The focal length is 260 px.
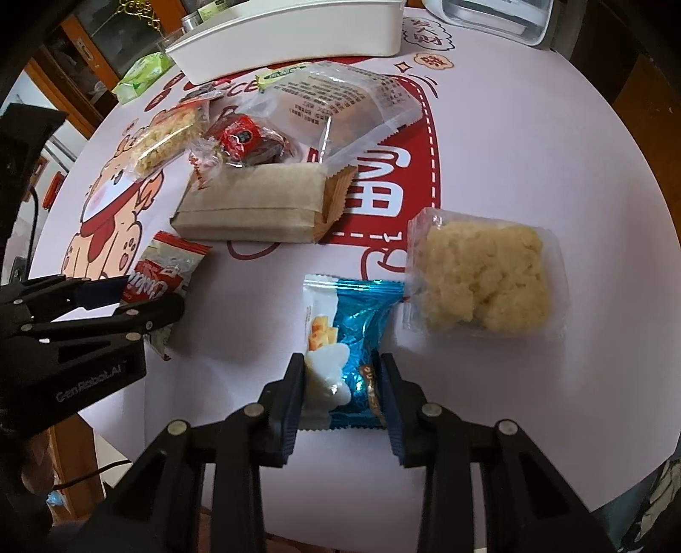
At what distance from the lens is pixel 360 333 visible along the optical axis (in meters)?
0.113

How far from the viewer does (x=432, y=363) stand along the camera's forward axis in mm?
127

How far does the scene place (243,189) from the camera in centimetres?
15.2

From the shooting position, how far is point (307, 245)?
0.153 meters

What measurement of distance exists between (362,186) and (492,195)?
0.092 m

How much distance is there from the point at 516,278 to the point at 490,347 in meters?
0.043

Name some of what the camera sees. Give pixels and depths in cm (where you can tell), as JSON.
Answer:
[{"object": "white bin", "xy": [298, 38]}, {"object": "blue wrapper", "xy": [347, 362], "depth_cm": 10.7}]

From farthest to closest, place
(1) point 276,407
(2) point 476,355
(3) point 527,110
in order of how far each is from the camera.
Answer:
(3) point 527,110 > (2) point 476,355 > (1) point 276,407

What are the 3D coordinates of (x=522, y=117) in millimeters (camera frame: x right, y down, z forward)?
(185, -179, 170)

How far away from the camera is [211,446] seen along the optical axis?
0.062m

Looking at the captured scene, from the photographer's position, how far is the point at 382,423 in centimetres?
10.3

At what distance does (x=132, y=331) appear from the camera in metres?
0.093

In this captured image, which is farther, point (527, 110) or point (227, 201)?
point (527, 110)

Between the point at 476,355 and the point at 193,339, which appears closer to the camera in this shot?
the point at 476,355

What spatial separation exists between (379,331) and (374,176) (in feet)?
0.346

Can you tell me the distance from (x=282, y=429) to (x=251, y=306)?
0.297 feet

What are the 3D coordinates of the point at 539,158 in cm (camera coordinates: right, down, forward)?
(17.4, -11.8, 15.5)

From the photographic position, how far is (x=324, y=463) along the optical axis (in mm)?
119
